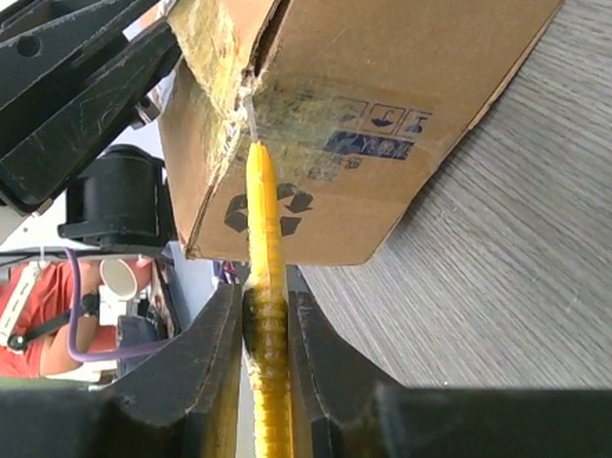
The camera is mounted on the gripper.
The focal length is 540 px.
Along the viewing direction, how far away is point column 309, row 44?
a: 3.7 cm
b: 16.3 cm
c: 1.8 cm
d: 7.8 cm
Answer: b: 16.3 cm
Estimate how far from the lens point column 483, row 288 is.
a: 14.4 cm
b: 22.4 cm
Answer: b: 22.4 cm
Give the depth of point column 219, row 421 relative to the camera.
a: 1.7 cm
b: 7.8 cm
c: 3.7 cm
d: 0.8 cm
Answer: b: 7.8 cm
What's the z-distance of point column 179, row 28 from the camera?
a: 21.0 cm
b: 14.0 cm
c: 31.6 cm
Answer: a: 21.0 cm
